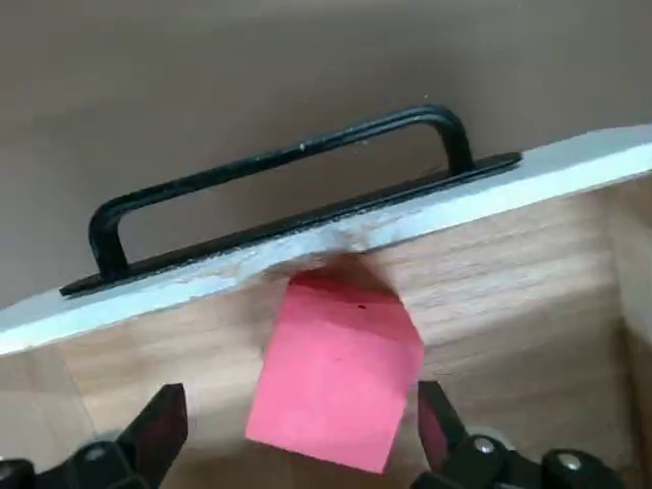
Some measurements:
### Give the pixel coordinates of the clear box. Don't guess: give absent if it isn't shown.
absent

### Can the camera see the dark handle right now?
Yep.

